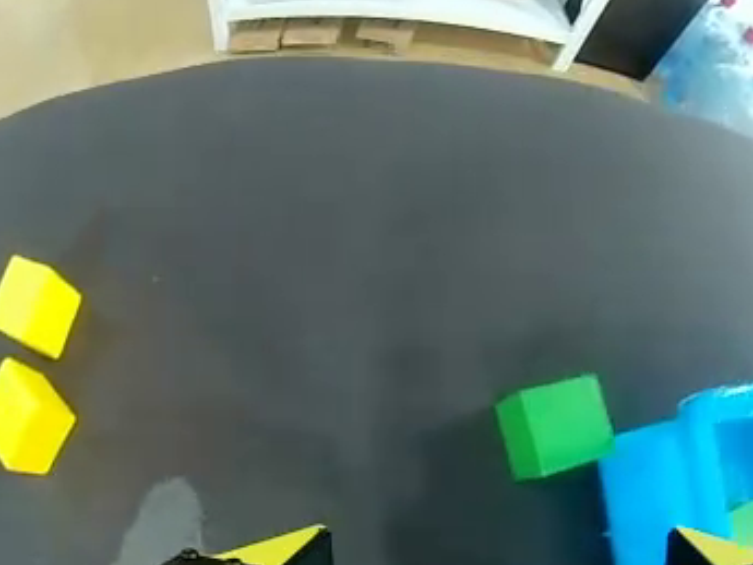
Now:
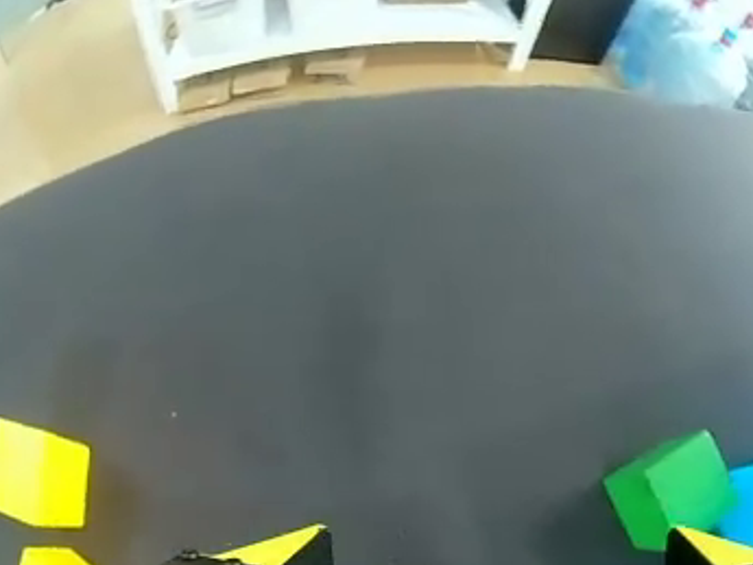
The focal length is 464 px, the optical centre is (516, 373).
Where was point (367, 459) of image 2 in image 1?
[296, 344]
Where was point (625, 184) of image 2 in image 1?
[586, 167]
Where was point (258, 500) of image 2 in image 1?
[202, 361]
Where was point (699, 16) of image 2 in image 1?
[748, 51]
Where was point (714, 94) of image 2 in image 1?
[746, 128]
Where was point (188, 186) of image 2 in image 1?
[212, 109]
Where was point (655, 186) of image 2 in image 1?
[616, 175]
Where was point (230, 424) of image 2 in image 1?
[197, 297]
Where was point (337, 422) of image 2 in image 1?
[280, 310]
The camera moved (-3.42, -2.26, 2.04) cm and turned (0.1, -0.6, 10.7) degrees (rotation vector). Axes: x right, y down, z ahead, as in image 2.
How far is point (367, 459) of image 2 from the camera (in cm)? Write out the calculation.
In image 1: (296, 344)
Lens distortion: too large to triangulate
Depth: about 14.0 cm
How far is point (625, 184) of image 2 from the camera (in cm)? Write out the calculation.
In image 1: (586, 167)
Lens distortion: too large to triangulate
Depth: about 20.7 cm
